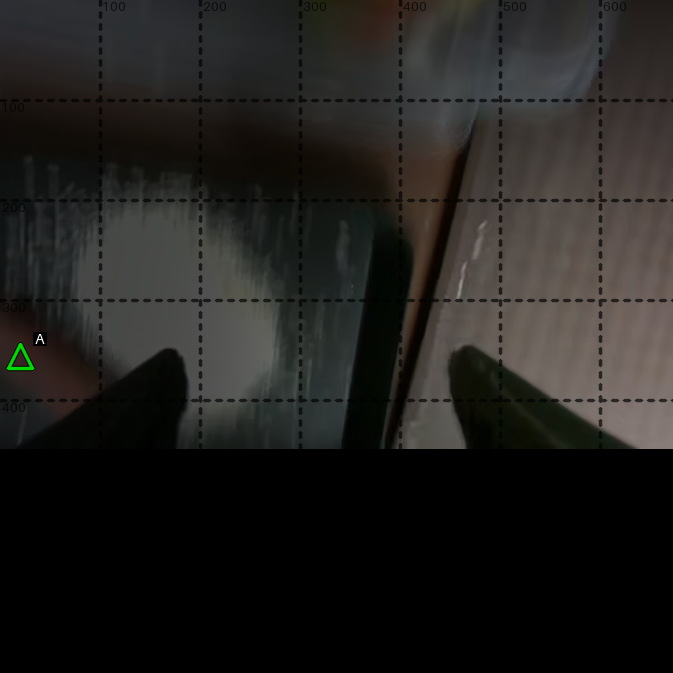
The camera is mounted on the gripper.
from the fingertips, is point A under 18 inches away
Yes
